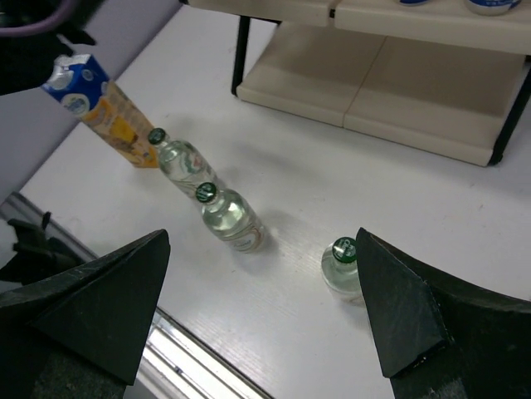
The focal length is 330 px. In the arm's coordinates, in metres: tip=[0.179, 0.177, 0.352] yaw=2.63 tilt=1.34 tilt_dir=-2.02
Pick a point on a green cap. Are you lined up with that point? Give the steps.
Green cap: at (343, 248)
Spot straight below the gripper: (335, 318)
Error right in the picture ≈ 0.029 m
Error up in the picture ≈ 0.047 m
Picture right, in the arm's axes = (cos(yaw), sin(yaw)) = (cos(2.63), sin(2.63)) = (-0.872, 0.490)
Picture up, in the arm's axes = (-sin(yaw), cos(yaw)) = (-0.490, -0.872)
Move = error right * picture right + error up * picture up = 0.029 * (-0.872, 0.490) + 0.047 * (-0.490, -0.872) = (-0.048, -0.027) m
New position = tip + move = (0.179, 0.177) + (-0.048, -0.027) = (0.131, 0.150) m
Length of the move = sqrt((-0.048)^2 + (-0.027)^2) = 0.055 m
Lined up (within 0.02 m)? 0.055 >= 0.02, so no
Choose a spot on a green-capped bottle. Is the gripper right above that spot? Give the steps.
Green-capped bottle: at (227, 214)
Spot straight below the gripper: (335, 318)
Error right in the picture ≈ -0.114 m
Error up in the picture ≈ 0.115 m
Picture right, in the arm's axes = (cos(yaw), sin(yaw)) = (cos(2.63), sin(2.63)) = (-0.872, 0.490)
Picture up, in the arm's axes = (-sin(yaw), cos(yaw)) = (-0.490, -0.872)
Move = error right * picture right + error up * picture up = -0.114 * (-0.872, 0.490) + 0.115 * (-0.490, -0.872) = (0.043, -0.156) m
New position = tip + move = (0.179, 0.177) + (0.043, -0.156) = (0.222, 0.021) m
Length of the move = sqrt(0.043^2 + (-0.156)^2) = 0.162 m
Lined up (within 0.02 m)? 0.162 >= 0.02, so no
